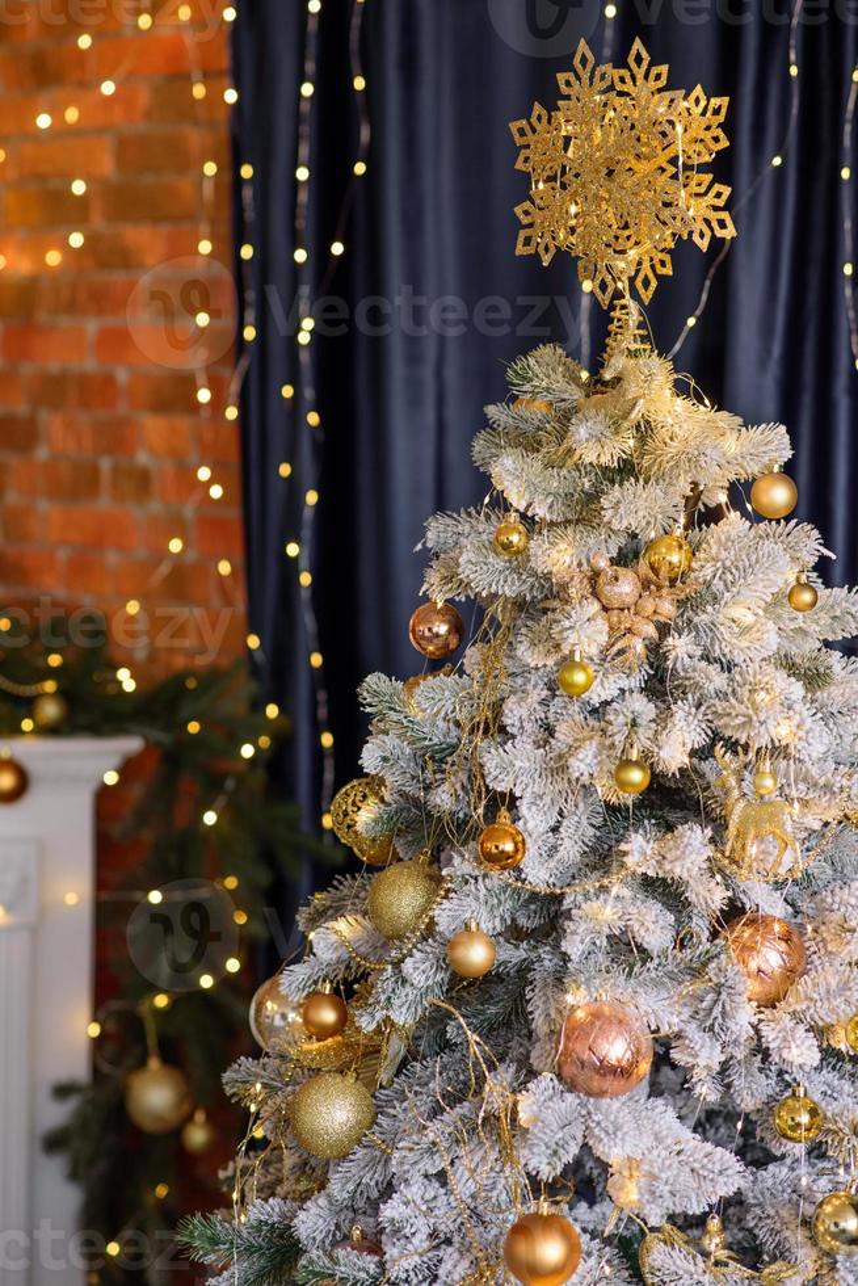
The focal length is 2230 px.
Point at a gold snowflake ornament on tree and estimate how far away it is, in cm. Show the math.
Position in the image: (621, 172)
Endpoints: (605, 306), (636, 41)
Apparent size = sqrt((636 - 605)^2 + (306 - 41)^2) = 267 px
Real size: about 23.3 cm
Depth = focal length * real size / apparent size = 2230 * 23.3 / 267 = 194.6 cm
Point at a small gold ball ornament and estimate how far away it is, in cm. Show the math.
Position in the image: (331, 1114)
Endpoints: (310, 1154), (353, 1076)
Apparent size = sqrt((353 - 310)^2 + (1154 - 1076)^2) = 89 px
Real size: about 7.6 cm
Depth = focal length * real size / apparent size = 2230 * 7.6 / 89 = 190.4 cm
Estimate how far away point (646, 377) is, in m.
1.902
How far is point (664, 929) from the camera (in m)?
1.825
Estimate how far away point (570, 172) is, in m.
1.975
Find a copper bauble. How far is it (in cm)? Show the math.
Position in the image: (604, 1050)
Endpoints: (604, 1001), (604, 1097)
Apparent size = 1097 - 1001 = 96 px
Real size: about 7.6 cm
Depth = focal length * real size / apparent size = 2230 * 7.6 / 96 = 176.5 cm
